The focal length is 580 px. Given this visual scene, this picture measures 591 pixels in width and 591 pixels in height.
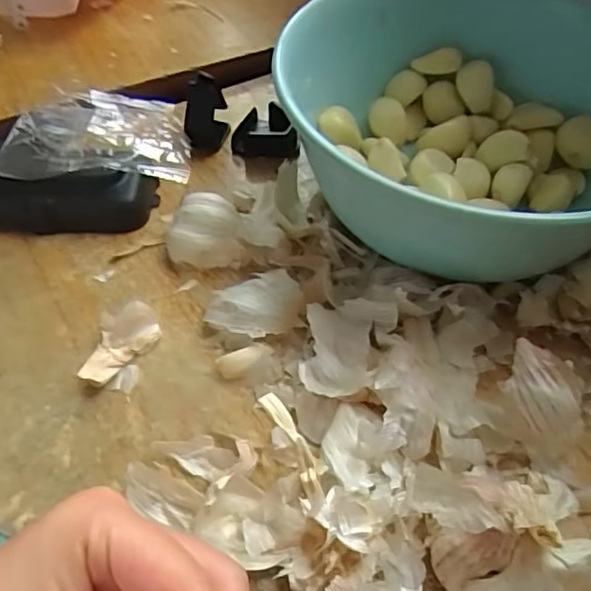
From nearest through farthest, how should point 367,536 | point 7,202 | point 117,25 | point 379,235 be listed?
point 367,536, point 379,235, point 7,202, point 117,25

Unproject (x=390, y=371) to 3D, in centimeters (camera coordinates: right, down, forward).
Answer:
(3.8, 3.1, 23.1)

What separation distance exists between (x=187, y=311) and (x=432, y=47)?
0.630 feet

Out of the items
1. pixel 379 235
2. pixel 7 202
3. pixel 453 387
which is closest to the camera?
pixel 453 387

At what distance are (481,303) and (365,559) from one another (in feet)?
0.420

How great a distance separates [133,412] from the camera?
249 millimetres

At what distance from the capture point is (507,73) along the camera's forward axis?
0.314 metres

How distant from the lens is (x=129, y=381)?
259 mm

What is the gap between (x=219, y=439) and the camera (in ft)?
0.794

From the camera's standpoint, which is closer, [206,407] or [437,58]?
[206,407]

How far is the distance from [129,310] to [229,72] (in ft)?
0.593

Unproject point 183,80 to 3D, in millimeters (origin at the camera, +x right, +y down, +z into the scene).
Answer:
(-66, -128, 365)

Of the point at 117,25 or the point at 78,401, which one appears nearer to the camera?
the point at 78,401

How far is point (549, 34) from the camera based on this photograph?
0.939 feet

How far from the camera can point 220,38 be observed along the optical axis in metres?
0.376

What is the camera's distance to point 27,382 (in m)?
0.257

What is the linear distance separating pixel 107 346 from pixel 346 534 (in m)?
0.136

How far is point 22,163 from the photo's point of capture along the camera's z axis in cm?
29.6

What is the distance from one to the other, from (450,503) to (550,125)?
0.218 meters

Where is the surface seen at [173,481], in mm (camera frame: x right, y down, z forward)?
(-48, 74, 225)

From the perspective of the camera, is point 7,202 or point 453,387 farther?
point 7,202

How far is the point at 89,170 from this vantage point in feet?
0.953

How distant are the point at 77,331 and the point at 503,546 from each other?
20.5 centimetres
